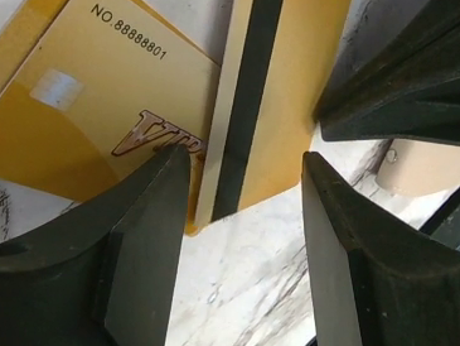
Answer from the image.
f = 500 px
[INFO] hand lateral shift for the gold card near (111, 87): left 3.2 cm
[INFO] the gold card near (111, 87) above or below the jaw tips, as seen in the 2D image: above
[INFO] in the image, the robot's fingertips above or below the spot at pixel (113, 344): above
